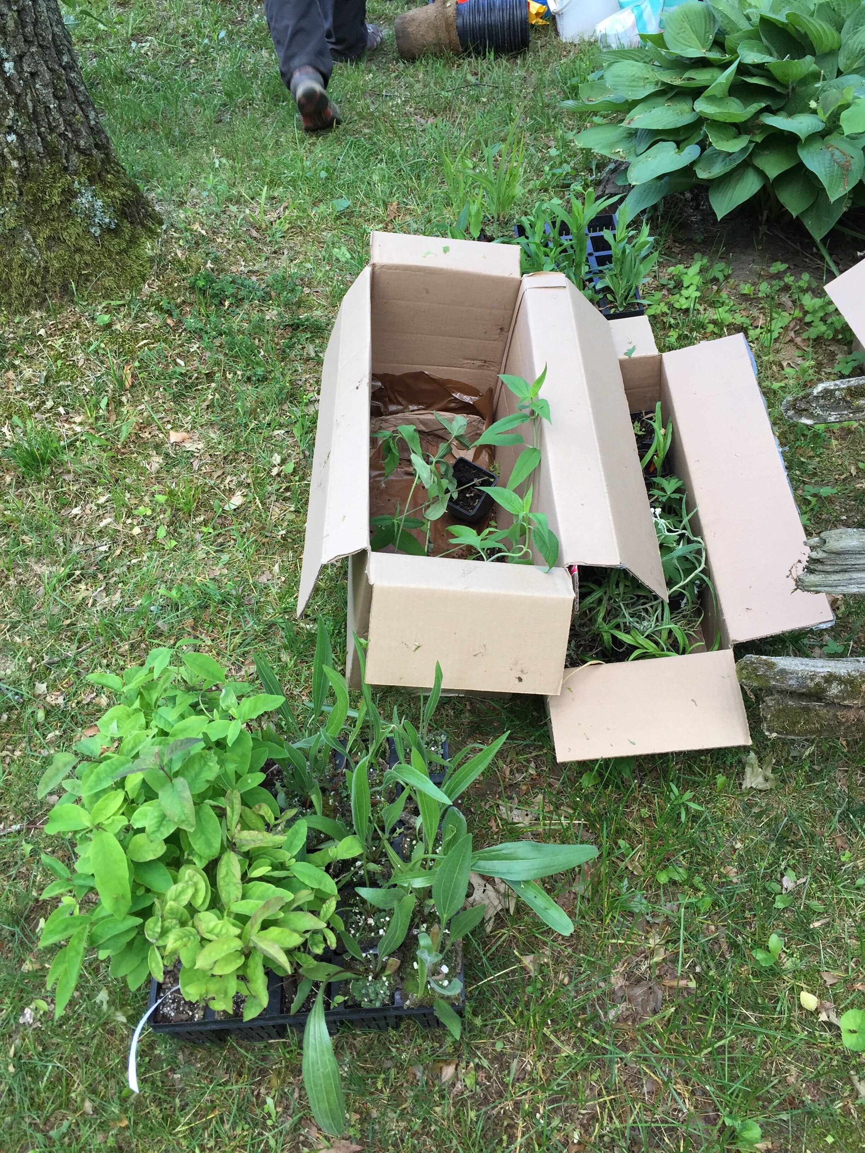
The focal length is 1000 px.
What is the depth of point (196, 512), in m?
1.755
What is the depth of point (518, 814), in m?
1.441
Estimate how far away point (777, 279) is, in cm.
206.1
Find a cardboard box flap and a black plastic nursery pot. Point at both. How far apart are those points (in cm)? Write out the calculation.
Cardboard box flap: pixel (339, 444), depth ≈ 136.5 cm
Black plastic nursery pot: pixel (471, 492), depth ≈ 167.8 cm
Offset in the image plane ≈ 19.6 cm
Depth offset = 167.8 - 136.5 = 31.3 cm
Straight-line distance = √(offset in the image plane² + depth offset²) = √(19.6² + 31.3²) = 36.9 cm
